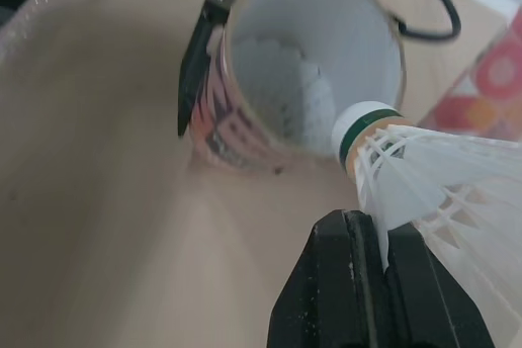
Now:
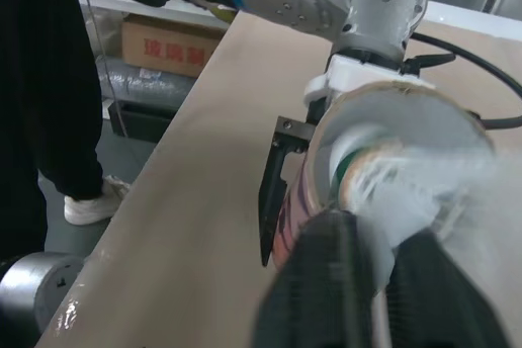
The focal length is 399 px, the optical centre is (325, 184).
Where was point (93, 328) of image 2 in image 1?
out of view
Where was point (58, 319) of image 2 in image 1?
out of view
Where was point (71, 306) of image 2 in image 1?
out of view
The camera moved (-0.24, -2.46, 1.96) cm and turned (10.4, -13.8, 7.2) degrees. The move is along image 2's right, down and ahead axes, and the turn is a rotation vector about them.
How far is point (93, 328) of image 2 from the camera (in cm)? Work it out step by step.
In image 1: out of view, so can't triangulate
Depth: about 20.4 cm
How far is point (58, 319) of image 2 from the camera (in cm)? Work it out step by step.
In image 1: out of view, so can't triangulate
Depth: about 20.5 cm
